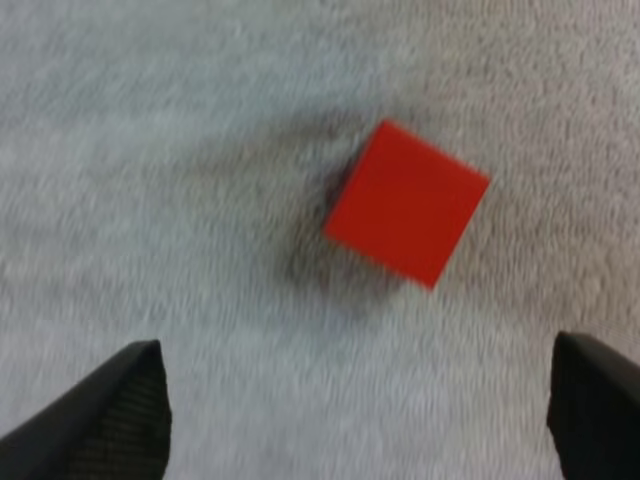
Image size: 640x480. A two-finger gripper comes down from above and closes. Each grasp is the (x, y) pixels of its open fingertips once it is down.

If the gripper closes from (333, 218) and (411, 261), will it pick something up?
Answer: No

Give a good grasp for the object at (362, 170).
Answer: [[315, 164], [466, 249]]

